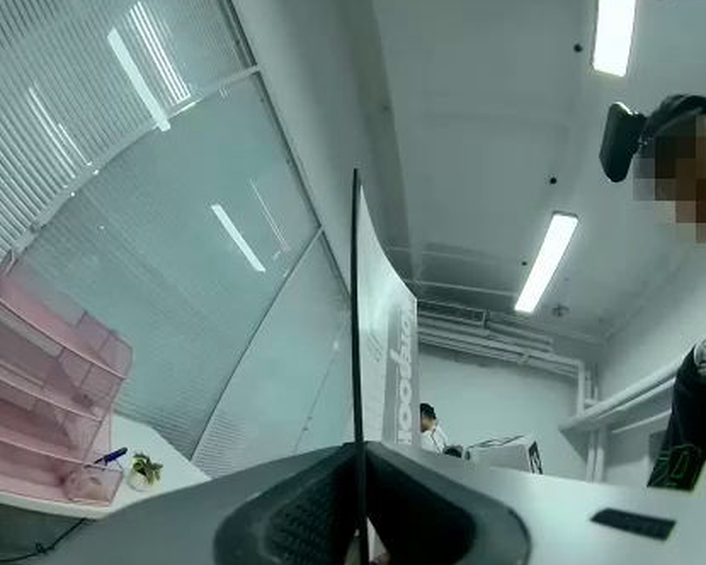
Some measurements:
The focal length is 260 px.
Tell me how far into the scene the point at column 148, row 126 sits, measured from the camera. No need to be exact. Say it as you would aloud. seventy-two centimetres
Tell me how far into the scene the point at column 524, row 456 sits, measured from the camera. No need to be exact. Say it as you would aloud. sixteen centimetres
Tell me how far into the scene the point at column 293, row 152 sits, measured from the camera. No need to be exact. Say it as you would aloud. one hundred forty-five centimetres
Tell me how far into the scene the point at column 548, row 119 sits, measured from the camera. No need to be exact. Say it as you would aloud. one hundred fifty centimetres
Tell me how far into the scene the point at column 392, row 213 sits, measured from the camera. No need to be exact. Say it as you would aloud. two hundred seventy-five centimetres
Tell me how far into the scene the point at column 298, row 147 sits, measured from the camera. No need to be exact. Say it as you would aloud. one hundred forty-seven centimetres
Find the depth of the point at column 580, row 206. No need to be exact. Say it as you would aloud. one hundred eighty centimetres
